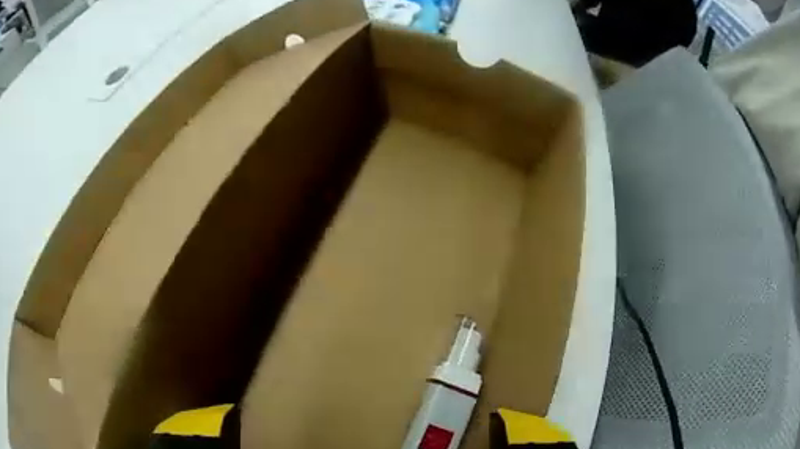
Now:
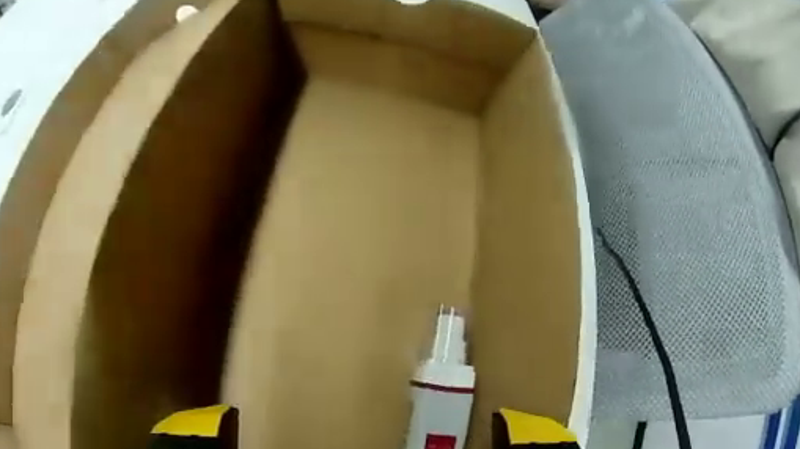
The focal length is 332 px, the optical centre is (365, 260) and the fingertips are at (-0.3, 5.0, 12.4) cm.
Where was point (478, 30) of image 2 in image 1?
[533, 97]
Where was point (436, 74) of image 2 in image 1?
[495, 130]
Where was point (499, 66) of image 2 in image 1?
[549, 131]
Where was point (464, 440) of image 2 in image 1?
[461, 437]
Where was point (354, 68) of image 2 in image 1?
[428, 114]
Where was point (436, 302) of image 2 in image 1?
[460, 315]
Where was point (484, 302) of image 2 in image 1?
[502, 325]
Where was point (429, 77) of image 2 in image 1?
[490, 132]
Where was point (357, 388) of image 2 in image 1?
[379, 378]
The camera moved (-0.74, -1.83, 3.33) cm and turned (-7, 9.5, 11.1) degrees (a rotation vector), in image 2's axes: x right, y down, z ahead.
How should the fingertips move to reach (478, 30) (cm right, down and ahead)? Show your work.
Same point in image 1: (533, 97)
Lens distortion: too large to triangulate
Depth ≈ 14.3 cm
Right of the camera ≈ 6.2 cm
Down from the camera ≈ -12.7 cm
Offset = (right, down, depth) - fingertips = (6.2, -12.7, 14.3) - (-0.3, 5.0, 12.4) = (6.5, -17.7, 1.9) cm
Between the fingers? no
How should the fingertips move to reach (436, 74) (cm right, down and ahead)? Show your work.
Same point in image 1: (495, 130)
Lens distortion: too large to triangulate
Depth ≈ 18.6 cm
Right of the camera ≈ 4.5 cm
Down from the camera ≈ -12.0 cm
Offset = (right, down, depth) - fingertips = (4.5, -12.0, 18.6) - (-0.3, 5.0, 12.4) = (4.8, -17.0, 6.2) cm
Between the fingers? no
